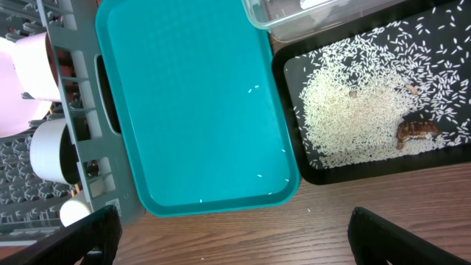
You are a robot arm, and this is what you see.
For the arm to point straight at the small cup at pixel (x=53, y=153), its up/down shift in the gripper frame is 10cm down.
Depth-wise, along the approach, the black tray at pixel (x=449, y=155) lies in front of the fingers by 17cm.
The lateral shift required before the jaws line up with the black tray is 25cm right.
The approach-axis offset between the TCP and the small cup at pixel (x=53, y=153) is 23cm.
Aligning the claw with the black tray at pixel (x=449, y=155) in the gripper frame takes 25cm right and 7cm down.
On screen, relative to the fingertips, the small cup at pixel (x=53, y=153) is higher.
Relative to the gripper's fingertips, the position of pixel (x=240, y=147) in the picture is higher.
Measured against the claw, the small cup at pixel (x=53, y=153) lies left.
